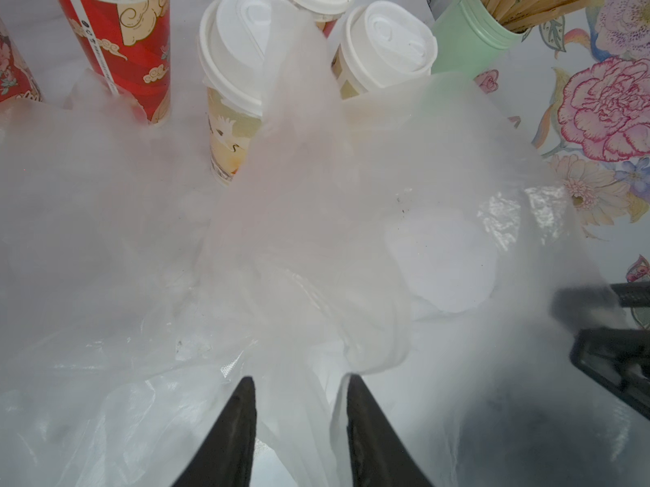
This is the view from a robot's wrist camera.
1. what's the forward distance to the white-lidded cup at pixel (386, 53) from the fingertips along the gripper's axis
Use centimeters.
19.7 cm
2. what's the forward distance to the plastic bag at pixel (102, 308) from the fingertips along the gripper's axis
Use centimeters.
14.2 cm
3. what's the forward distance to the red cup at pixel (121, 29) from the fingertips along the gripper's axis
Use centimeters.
17.7 cm
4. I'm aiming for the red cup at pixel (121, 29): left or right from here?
left
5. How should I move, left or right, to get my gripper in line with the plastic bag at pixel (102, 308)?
left
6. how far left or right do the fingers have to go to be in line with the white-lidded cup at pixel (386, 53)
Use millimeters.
68 mm to the right
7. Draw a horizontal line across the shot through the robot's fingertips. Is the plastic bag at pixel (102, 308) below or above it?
above
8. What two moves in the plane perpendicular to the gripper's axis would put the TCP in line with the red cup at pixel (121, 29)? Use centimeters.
13.1 cm to the left; 12.5 cm up
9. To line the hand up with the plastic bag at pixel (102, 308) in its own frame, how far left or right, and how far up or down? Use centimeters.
19.2 cm to the left; 8.7 cm down
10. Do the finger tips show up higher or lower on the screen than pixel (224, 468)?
higher
